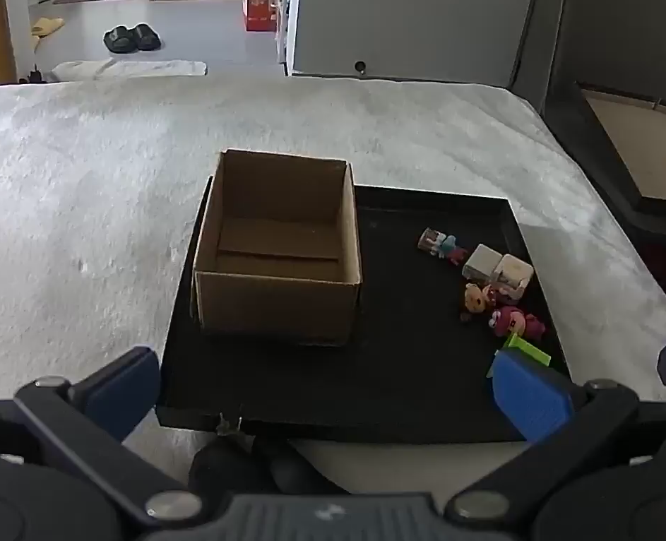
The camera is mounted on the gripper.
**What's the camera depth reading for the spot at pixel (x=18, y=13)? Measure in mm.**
1637 mm.

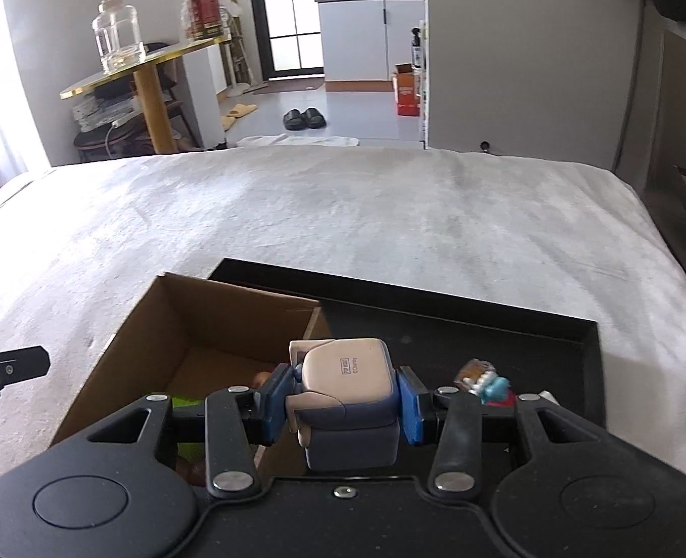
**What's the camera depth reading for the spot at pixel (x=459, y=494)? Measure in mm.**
52 mm.

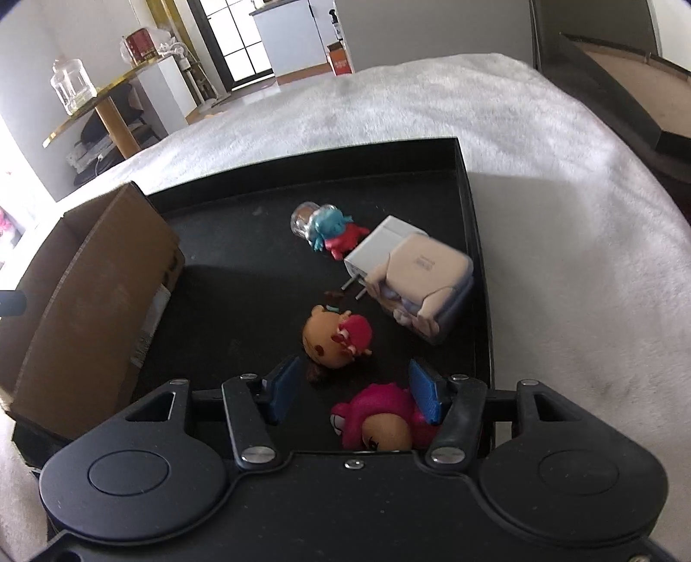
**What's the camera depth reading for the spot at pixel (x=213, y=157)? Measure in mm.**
465 mm.

